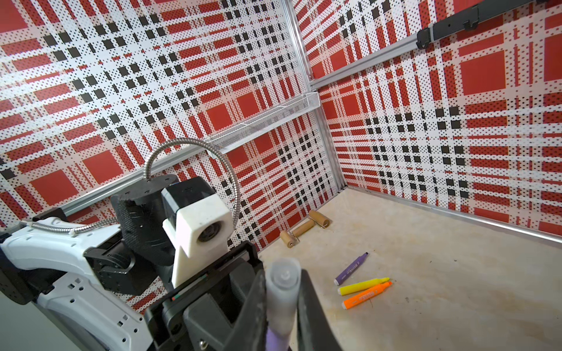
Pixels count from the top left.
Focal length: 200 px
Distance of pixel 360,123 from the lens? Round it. 73 cm
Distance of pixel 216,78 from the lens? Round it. 66 cm
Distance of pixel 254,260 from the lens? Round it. 20 cm
